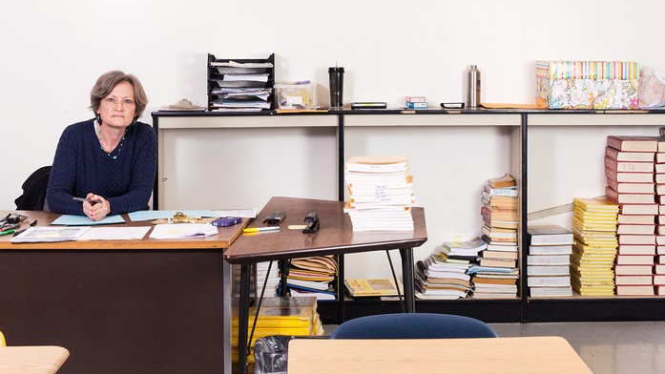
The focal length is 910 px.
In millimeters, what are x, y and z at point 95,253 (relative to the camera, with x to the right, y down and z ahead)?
(-922, 259, 3512)

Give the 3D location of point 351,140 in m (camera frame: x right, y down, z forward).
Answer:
(0.12, -0.28, 5.51)

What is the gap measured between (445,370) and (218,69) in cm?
320

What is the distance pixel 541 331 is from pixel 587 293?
1.43ft

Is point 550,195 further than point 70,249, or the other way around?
point 550,195

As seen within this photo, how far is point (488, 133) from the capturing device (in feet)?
18.4

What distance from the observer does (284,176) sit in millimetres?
5598

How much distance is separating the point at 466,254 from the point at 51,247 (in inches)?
105

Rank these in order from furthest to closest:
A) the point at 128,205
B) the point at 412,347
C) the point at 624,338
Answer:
1. the point at 624,338
2. the point at 128,205
3. the point at 412,347

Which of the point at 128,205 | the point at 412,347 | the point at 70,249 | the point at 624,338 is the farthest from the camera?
the point at 624,338

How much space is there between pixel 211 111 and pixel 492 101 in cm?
172

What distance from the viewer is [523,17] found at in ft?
18.1

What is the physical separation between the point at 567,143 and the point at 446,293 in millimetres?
1216

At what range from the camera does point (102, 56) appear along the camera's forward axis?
17.7 ft

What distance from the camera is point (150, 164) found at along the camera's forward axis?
4.36 metres

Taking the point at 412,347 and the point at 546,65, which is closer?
the point at 412,347

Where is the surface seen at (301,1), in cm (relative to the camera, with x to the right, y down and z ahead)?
(-19, -111, 541)

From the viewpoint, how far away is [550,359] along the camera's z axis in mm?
2290

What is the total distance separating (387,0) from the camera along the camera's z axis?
545 cm

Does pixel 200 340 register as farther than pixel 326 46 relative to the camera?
No

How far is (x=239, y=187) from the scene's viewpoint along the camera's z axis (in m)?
5.58

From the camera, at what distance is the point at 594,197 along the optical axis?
568cm

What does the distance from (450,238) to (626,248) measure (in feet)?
3.35
